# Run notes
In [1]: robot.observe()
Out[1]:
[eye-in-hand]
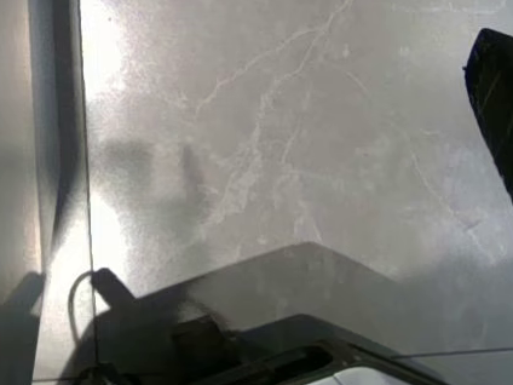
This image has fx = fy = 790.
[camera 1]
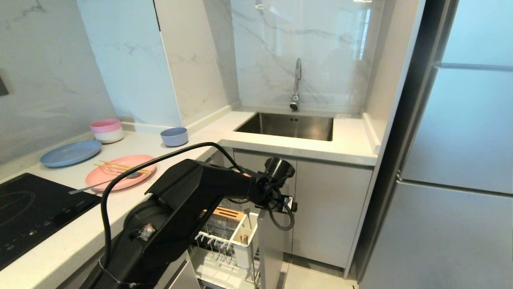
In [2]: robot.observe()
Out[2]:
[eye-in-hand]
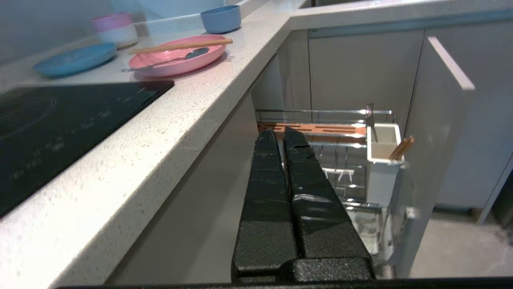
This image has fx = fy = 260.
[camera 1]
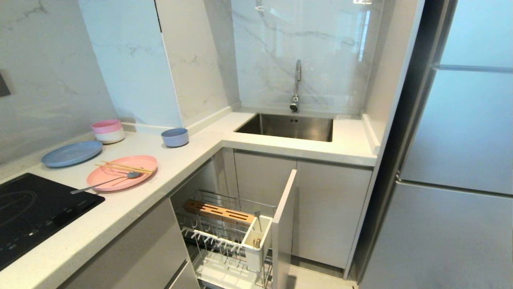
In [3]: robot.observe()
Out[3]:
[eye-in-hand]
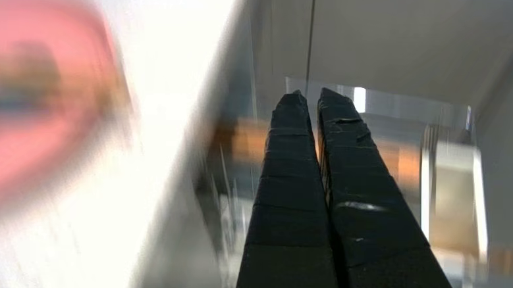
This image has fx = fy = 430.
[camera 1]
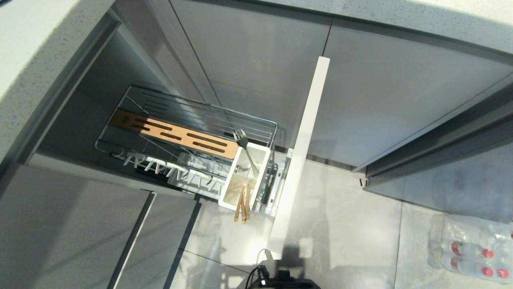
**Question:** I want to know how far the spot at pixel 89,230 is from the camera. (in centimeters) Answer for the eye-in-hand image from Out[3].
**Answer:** 25.9 cm

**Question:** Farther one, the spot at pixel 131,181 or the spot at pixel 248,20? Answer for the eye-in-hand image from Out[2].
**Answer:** the spot at pixel 248,20

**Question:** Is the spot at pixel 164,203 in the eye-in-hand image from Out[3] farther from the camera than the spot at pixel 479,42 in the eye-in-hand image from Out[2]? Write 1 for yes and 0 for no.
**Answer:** 0

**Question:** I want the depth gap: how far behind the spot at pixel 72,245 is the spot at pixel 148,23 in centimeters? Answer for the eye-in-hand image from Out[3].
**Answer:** 11.4 cm

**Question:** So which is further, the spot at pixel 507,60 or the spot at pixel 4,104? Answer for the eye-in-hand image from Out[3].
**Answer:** the spot at pixel 507,60

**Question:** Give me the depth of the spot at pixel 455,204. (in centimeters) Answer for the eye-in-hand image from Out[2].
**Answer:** 98.7 cm

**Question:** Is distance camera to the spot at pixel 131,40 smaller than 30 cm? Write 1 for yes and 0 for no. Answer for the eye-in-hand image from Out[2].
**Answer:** 0

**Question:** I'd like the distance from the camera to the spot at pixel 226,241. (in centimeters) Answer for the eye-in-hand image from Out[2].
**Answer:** 45.0 cm

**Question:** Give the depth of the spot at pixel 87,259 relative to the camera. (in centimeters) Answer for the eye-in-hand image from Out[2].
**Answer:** 18.5 cm

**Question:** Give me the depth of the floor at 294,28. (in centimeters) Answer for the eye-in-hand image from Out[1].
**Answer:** 86.8 cm

